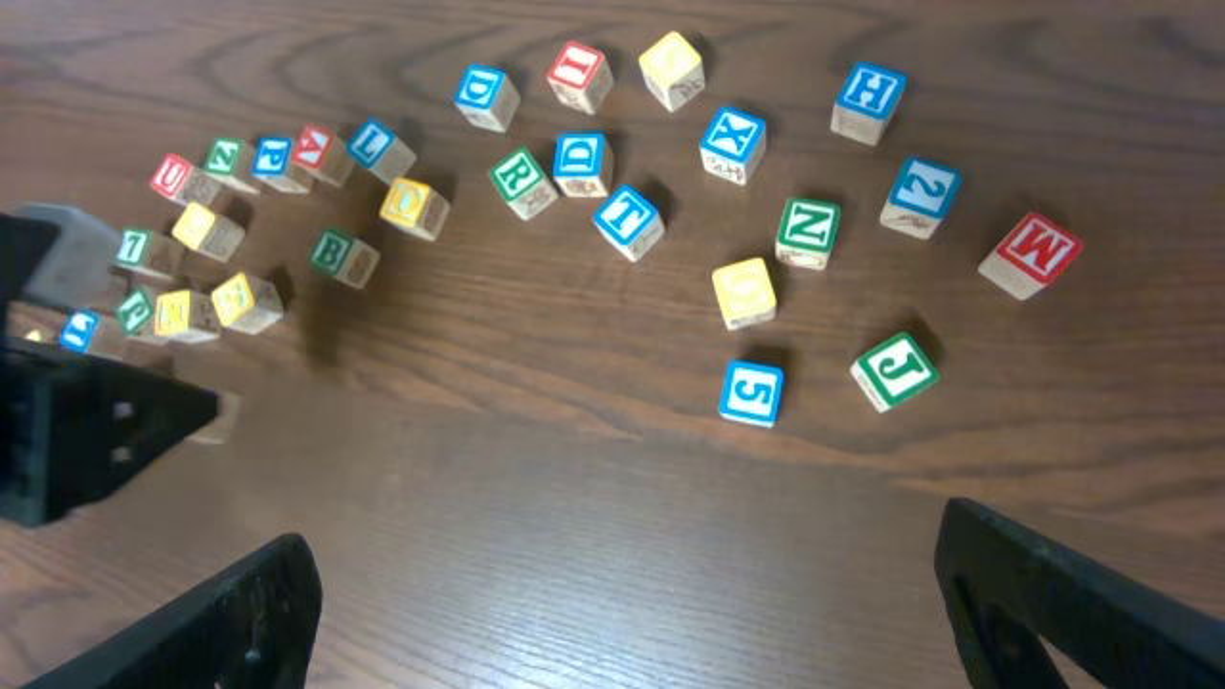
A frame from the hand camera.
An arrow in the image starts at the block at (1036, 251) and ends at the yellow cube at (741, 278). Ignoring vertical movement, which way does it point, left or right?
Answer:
left
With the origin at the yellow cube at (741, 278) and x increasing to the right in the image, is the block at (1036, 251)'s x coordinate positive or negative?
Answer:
positive
